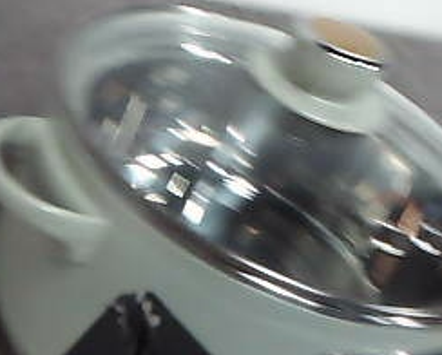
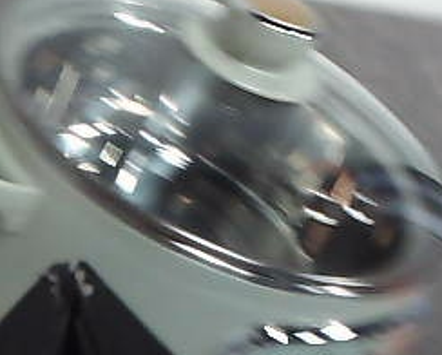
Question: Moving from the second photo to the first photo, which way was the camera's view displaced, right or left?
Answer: Left.

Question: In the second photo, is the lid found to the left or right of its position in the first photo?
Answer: Left.

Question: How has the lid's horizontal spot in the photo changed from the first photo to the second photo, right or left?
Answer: Left.

